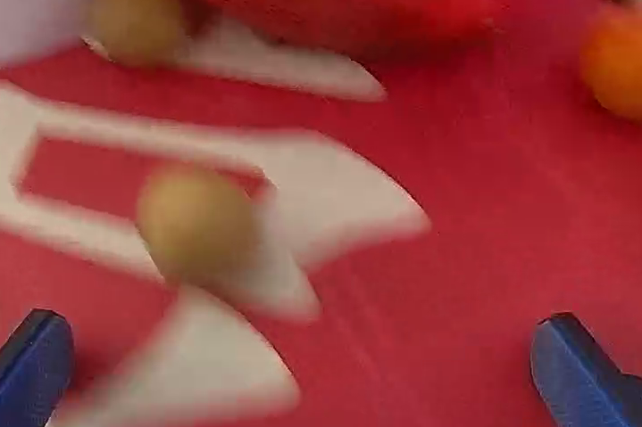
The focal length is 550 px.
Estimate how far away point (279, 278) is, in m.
0.123
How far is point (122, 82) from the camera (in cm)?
15.8
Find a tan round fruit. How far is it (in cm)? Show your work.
Position in the image: (196, 221)
Edges: (137, 226), (257, 226)
Span in pixels = 257 - 137 = 120 px
Real span ~ 2.5 cm
Depth = focal length * real span / span in pixels = 550 * 2.5 / 120 = 11.5 cm
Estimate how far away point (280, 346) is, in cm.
11.4
